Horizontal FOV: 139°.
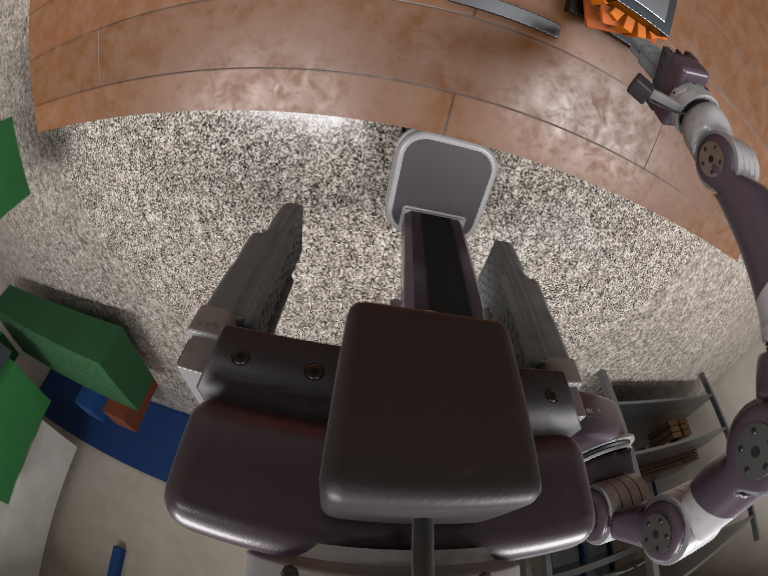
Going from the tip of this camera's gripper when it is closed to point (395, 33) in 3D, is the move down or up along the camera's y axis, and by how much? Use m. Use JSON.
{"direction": "up", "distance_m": 0.380}

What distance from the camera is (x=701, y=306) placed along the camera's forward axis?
71.50 inches

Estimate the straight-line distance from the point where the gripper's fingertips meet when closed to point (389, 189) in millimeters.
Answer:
1113

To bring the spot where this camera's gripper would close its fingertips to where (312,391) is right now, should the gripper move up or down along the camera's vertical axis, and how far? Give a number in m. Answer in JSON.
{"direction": "down", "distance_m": 0.044}

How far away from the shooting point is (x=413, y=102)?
1.530 feet

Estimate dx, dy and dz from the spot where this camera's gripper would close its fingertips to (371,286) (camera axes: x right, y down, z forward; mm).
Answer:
(-80, 13, 1703)

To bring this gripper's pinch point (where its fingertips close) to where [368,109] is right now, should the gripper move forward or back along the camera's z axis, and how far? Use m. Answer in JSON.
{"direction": "forward", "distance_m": 0.322}

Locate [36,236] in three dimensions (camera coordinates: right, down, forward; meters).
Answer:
(-3.289, -0.487, 1.655)

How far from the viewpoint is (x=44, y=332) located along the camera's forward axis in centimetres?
166.9

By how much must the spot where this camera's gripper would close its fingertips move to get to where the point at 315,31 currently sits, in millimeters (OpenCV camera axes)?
(-117, -392, 229)

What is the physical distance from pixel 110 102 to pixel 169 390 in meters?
3.806

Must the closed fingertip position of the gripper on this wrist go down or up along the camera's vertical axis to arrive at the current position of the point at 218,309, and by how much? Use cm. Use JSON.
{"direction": "down", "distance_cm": 2.9}

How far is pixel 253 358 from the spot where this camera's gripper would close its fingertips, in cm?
10.4

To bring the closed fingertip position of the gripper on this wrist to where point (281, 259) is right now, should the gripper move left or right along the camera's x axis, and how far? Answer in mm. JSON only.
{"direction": "left", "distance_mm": 45}

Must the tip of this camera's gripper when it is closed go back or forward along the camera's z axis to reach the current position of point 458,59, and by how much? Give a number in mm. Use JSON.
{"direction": "forward", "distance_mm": 253}

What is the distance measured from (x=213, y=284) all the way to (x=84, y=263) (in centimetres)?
143.9

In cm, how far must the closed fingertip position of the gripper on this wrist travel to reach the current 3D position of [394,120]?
42.5

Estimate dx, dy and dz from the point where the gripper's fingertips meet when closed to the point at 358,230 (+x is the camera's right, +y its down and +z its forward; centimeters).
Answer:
(-13.8, -27.4, 145.4)

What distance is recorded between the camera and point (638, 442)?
2983mm

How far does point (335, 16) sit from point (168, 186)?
5.156ft
